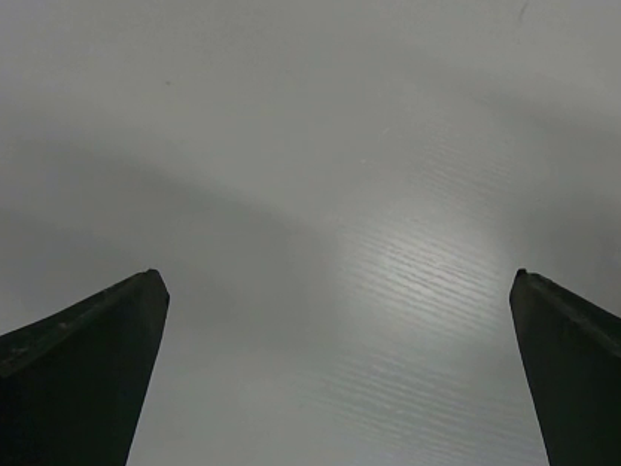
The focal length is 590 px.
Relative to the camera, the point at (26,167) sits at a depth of 32.5 cm.
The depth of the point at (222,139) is 33.0 cm.
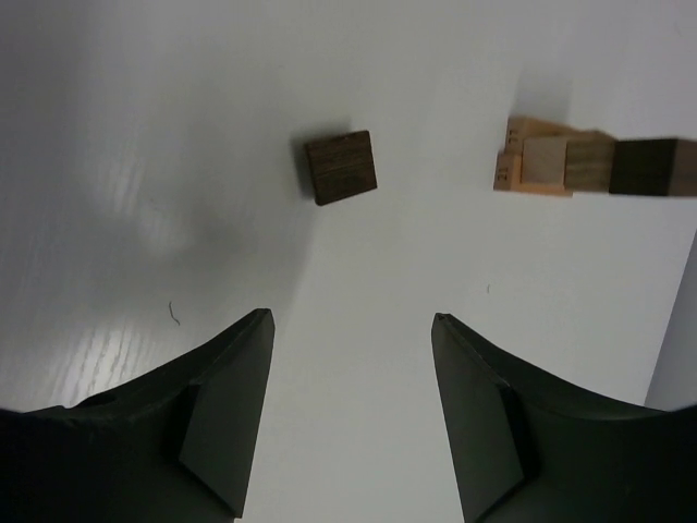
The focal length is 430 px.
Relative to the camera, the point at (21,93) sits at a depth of 14.8 cm.
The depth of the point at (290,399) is 23.2 cm.
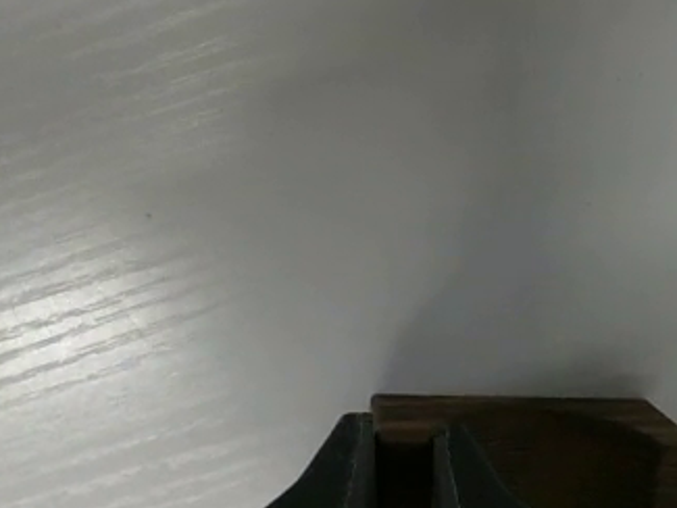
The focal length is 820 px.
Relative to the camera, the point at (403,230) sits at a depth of 15.9 cm.
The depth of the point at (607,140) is 15.6 cm.
